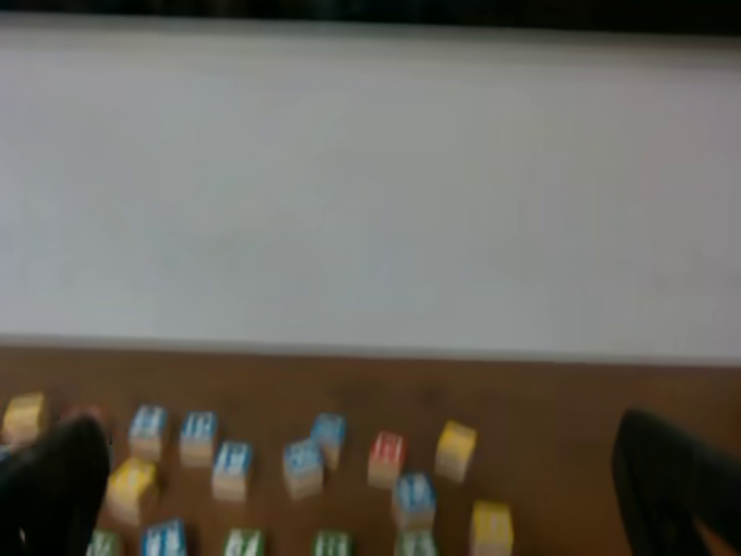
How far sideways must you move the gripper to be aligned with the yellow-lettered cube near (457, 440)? Just about 10.2 cm right.
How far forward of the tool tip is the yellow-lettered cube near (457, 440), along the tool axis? Still 30.7 cm.
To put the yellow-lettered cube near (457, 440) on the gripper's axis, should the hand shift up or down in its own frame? You'd move down.
